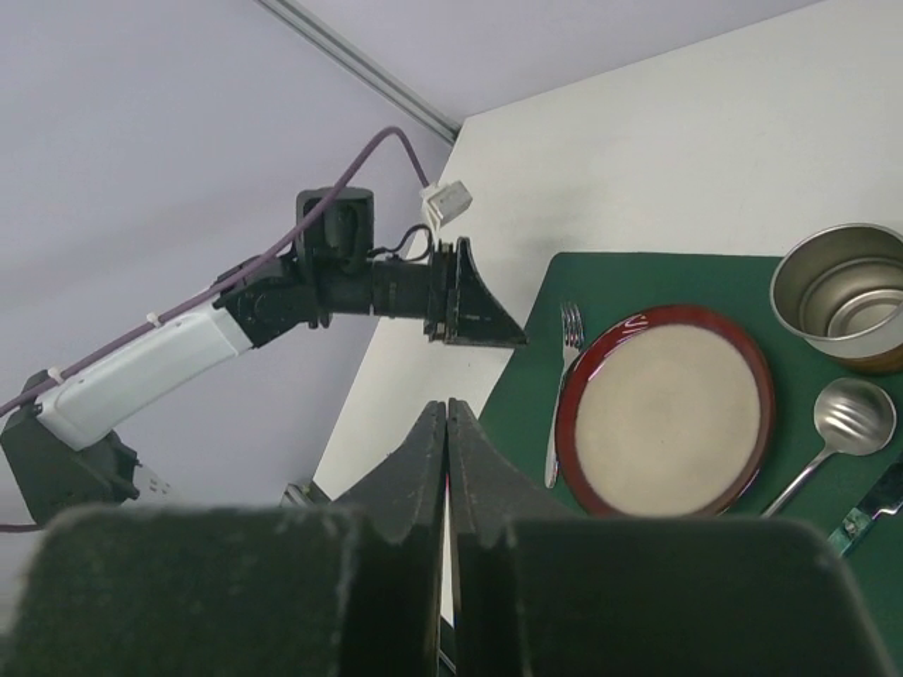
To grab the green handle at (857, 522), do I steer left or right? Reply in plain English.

To bring the tool in line with the green handle at (857, 522), nudge it right.

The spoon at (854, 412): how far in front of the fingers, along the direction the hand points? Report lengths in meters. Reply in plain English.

The approach depth from the fingertips to the spoon at (854, 412) is about 0.107 m.

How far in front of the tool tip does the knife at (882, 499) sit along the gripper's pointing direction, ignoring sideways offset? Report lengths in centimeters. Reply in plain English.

Along the gripper's pointing direction, the knife at (882, 499) lies ahead of the fingertips by 6.0 cm.

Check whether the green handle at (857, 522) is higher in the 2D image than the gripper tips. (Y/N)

N.

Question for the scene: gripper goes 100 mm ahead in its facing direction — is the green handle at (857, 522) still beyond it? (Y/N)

N.

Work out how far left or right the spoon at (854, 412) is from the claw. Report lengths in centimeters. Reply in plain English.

The side offset from the fingertips to the spoon at (854, 412) works out to 25.7 cm to the right.

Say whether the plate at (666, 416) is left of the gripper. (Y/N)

N.

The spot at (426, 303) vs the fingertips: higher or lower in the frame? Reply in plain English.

The spot at (426, 303) is higher in the frame.

